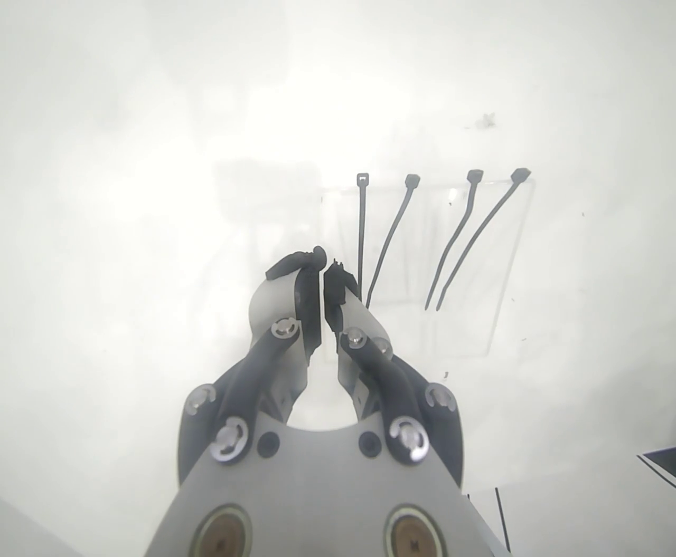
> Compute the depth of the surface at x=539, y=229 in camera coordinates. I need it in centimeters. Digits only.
17.8
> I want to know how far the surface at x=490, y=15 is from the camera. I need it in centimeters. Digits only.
13.1
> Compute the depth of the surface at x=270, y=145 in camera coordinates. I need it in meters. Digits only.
0.150
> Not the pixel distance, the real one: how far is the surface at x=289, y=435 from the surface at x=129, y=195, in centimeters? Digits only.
18.2
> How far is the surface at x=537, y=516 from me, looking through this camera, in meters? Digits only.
0.330
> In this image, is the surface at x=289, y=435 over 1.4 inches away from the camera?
yes
